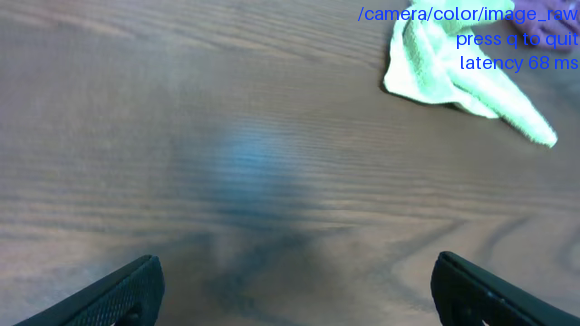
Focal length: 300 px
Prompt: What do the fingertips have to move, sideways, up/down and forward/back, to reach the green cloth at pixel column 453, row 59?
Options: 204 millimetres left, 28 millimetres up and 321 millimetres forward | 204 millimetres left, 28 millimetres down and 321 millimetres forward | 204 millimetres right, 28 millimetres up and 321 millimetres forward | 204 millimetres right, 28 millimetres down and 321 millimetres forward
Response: 204 millimetres right, 28 millimetres up and 321 millimetres forward

